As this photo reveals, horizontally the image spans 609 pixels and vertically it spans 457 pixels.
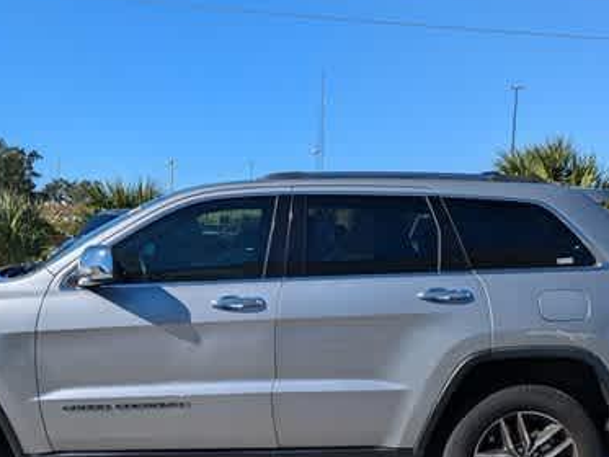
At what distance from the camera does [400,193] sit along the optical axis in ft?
13.0

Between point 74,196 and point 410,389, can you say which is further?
point 74,196

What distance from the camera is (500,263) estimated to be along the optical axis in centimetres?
387

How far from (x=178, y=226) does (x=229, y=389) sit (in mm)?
884

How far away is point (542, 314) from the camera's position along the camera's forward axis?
3.76 m

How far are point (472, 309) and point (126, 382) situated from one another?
1762mm

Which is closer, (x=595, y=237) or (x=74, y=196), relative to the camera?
(x=595, y=237)

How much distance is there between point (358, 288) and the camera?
12.1 ft

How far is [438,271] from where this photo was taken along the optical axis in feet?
12.5

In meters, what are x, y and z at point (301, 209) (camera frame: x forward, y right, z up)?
(3.85, -0.02, 0.09)

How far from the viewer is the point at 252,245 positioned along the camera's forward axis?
149 inches

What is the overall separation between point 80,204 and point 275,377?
42.8 ft

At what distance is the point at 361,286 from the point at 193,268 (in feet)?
2.81

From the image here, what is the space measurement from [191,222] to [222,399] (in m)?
0.92

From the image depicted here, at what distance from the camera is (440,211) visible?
3942 millimetres

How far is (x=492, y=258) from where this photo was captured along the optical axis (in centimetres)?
387

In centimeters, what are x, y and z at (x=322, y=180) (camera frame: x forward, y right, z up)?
(397, 9, 25)

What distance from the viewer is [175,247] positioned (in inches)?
148

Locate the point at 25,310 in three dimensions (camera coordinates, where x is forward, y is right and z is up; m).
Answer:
(3.53, -1.38, -0.41)

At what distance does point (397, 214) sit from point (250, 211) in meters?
0.77
